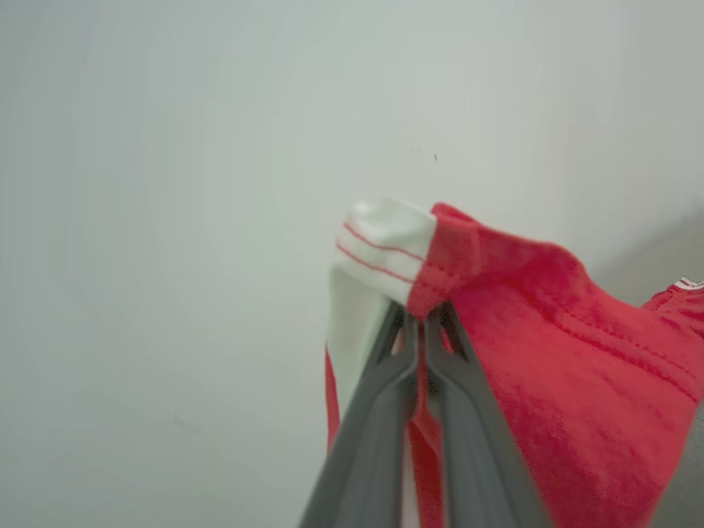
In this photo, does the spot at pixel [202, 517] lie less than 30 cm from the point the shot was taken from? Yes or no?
no
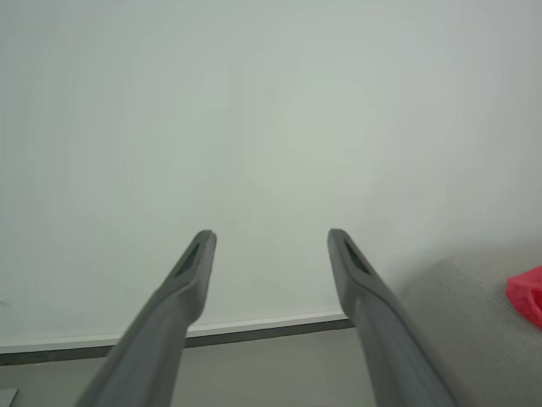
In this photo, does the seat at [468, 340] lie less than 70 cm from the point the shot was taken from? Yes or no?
yes
